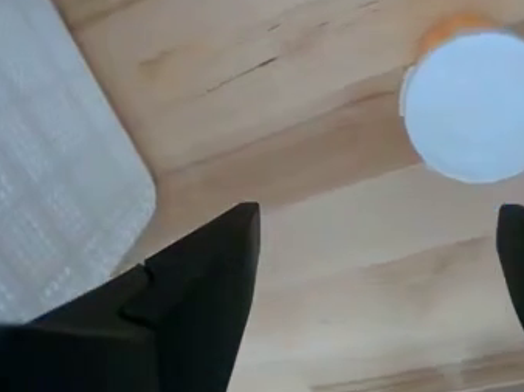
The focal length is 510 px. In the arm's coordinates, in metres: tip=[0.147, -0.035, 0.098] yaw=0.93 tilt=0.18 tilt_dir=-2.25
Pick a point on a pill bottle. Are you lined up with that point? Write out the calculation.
Pill bottle: at (484, 103)
Where the gripper would land: (397, 143)
Error right in the image ≈ 0.024 m
Error up in the image ≈ 0.014 m
Image right, in the arm's axes = (cos(yaw), sin(yaw)) = (cos(0.93), sin(0.93)) = (0.598, 0.802)
Image up, in the arm's axes = (-sin(yaw), cos(yaw)) = (-0.802, 0.598)
Move = error right × image right + error up × image up = 0.024 × (0.598, 0.802) + 0.014 × (-0.802, 0.598) = (0.003, 0.028) m
New position = tip + move = (0.147, -0.035) + (0.003, 0.028) = (0.150, -0.007) m
Length of the move = √(0.003² + 0.028²) = 0.028 m
Lined up (within 0.02 m)? 0.028 ≥ 0.02, so no
